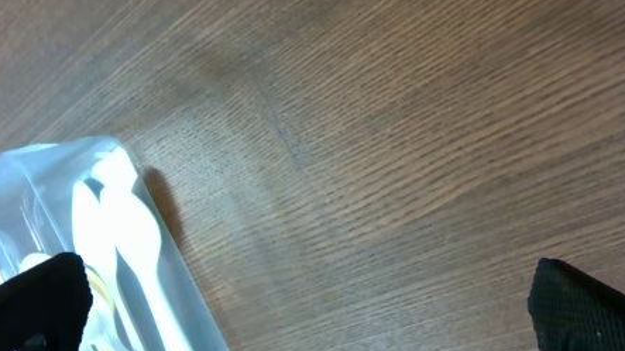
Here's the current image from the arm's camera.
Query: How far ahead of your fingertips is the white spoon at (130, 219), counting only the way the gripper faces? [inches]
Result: about 5.5 in
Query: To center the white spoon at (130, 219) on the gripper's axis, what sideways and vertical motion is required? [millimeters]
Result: left: 103 mm / down: 94 mm
